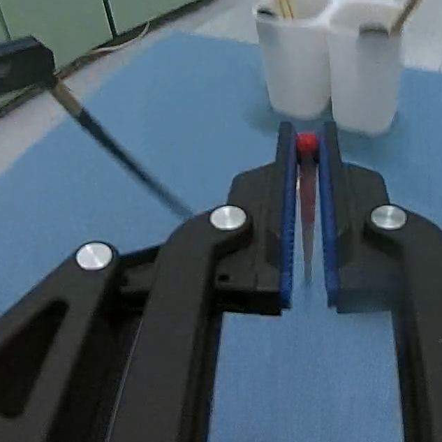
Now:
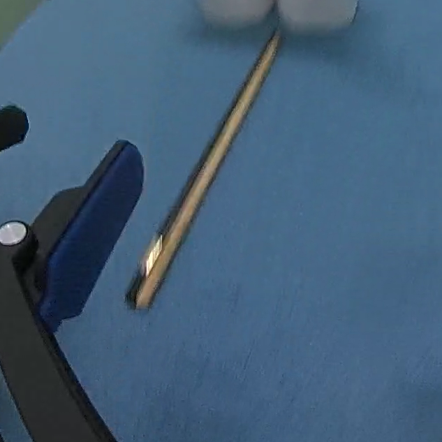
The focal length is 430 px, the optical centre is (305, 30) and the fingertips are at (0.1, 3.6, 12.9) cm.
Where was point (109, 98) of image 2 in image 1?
[186, 165]
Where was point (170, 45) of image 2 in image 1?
[237, 125]
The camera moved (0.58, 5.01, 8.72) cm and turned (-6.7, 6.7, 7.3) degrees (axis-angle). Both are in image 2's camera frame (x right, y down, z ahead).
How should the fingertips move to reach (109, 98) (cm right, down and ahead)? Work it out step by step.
Same point in image 1: (186, 165)
Lens distortion: too large to triangulate
Depth ~ 30.9 cm
Right of the camera ~ -15.4 cm
Down from the camera ~ 5.3 cm
From the fingertips = (right, down, depth) - fingertips = (-15.4, 5.3, 30.9) - (0.1, 3.6, 12.9) = (-15.5, 1.7, 18.0) cm
If I closed now, would that point be between the fingertips? no
